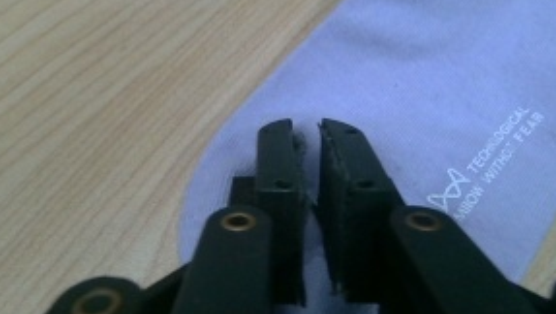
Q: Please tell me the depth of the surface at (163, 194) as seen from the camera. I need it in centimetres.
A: 11.6 cm
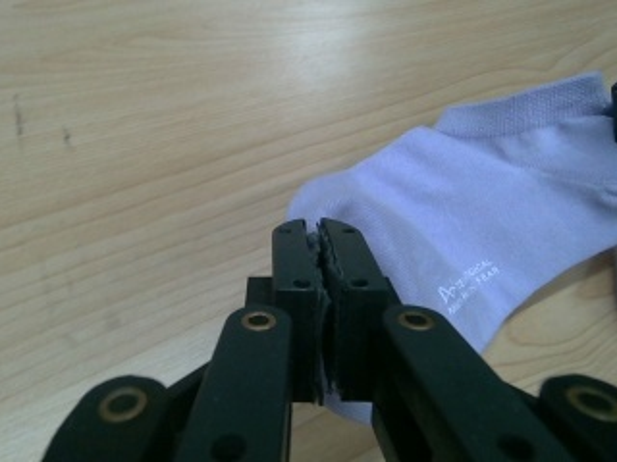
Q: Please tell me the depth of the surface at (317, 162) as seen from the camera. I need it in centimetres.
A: 21.1 cm
